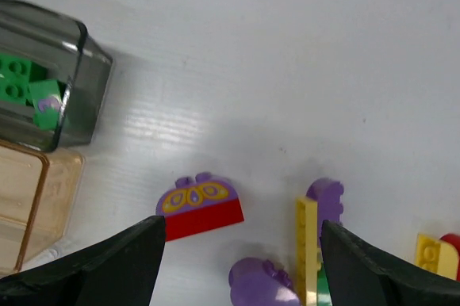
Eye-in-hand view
Q1. If the left half of the photo were blacked out, could you still see the yellow bar at pixel (308, 251)?
A1. yes

Q2. Panning which way, right or left, would be a mistake if you want the purple brick at pixel (325, 196) centred in the shot?
A2. left

Q3. Should an alarm that triggers when the purple brick at pixel (325, 196) is left of the gripper in the camera view stay silent?
A3. yes

Q4. Using the usual image convention with the origin at the top-left corner, which has a smaller row index: the yellow bar at pixel (308, 251) or the purple brick at pixel (325, 196)?
A4. the purple brick

